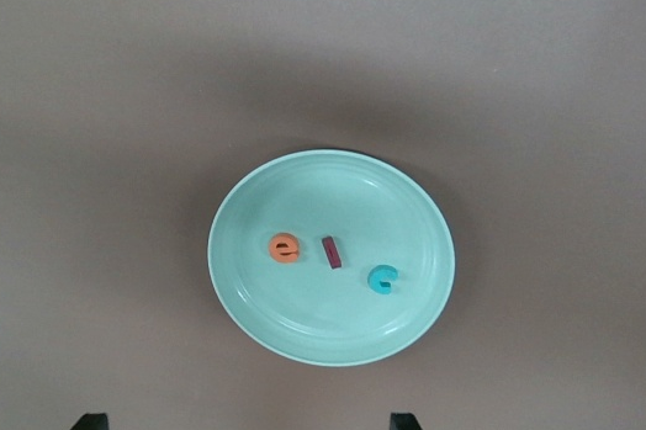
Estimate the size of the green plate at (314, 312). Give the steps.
True size ≈ 19.5 cm
Edge pixels: (208, 258), (454, 258)
Size in the image = 454 - 208 = 246 px
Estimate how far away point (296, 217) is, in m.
0.39
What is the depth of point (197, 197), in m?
0.40
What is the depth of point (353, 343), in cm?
42.6
